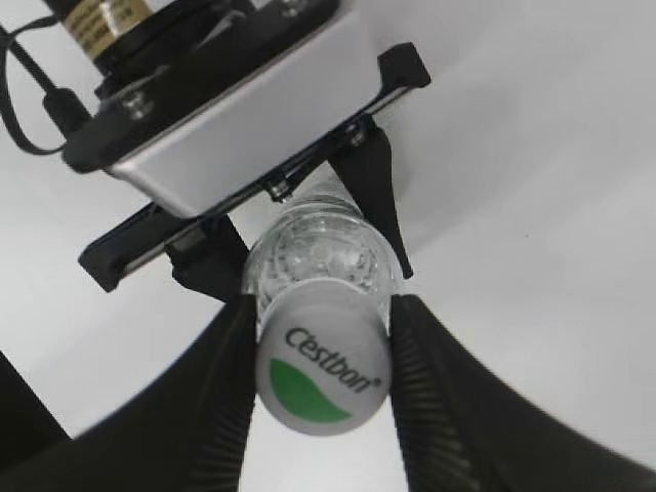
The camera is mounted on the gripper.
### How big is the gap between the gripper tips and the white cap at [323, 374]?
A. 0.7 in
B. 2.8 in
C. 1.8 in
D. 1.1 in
A

